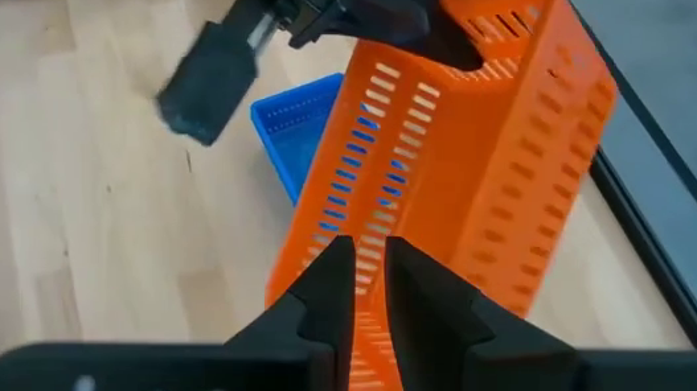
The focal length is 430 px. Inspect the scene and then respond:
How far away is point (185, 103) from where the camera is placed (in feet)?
0.421

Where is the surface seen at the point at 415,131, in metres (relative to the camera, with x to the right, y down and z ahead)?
(0.033, -0.031, 0.212)

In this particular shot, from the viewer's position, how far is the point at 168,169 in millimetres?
476

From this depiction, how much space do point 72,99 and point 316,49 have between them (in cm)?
30.9

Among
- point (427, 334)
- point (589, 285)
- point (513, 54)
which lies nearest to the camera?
point (427, 334)

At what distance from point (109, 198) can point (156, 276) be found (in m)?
0.103

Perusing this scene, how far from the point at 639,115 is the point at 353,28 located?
203.4 centimetres

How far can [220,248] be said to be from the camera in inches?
17.91

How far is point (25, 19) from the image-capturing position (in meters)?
0.511

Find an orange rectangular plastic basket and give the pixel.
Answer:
[474, 163]

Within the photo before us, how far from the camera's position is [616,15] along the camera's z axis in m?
1.977

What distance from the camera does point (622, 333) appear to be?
51.1cm

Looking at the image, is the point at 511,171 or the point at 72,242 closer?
the point at 511,171

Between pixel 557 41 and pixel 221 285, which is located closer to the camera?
pixel 557 41

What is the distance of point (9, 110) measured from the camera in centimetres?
46.4

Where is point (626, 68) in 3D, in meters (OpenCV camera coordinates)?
(1.177, -0.542, 1.861)

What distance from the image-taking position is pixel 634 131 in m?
1.741

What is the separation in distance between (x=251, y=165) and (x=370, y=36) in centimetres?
35.4
